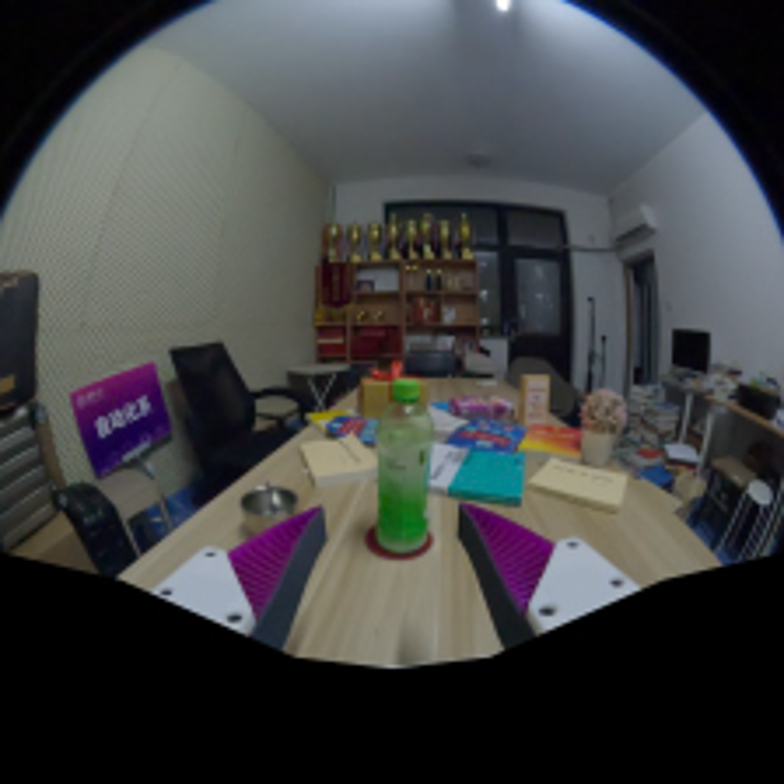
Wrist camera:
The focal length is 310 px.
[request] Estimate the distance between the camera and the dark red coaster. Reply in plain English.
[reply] The distance from the camera to the dark red coaster is 0.335 metres.
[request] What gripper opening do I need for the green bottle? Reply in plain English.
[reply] Edge to edge, the green bottle spans 0.051 metres.
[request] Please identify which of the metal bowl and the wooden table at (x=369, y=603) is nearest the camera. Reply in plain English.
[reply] Comparing the metal bowl with the wooden table, the nearer to the camera is the wooden table.
